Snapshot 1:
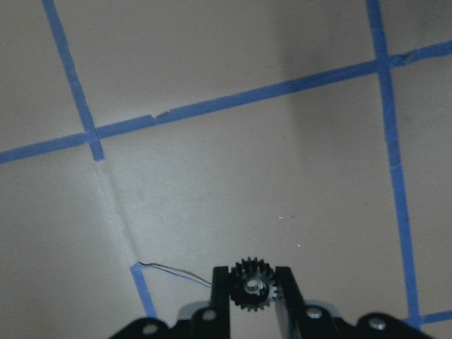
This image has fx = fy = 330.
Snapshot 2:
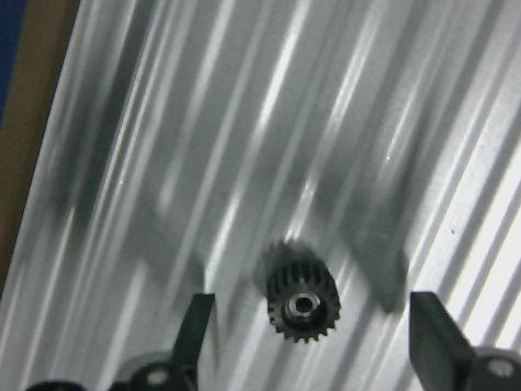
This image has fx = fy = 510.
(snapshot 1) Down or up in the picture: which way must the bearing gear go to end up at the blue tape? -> up
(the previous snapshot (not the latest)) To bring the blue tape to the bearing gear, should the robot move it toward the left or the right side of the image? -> right
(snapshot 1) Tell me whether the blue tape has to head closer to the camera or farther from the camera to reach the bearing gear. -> closer
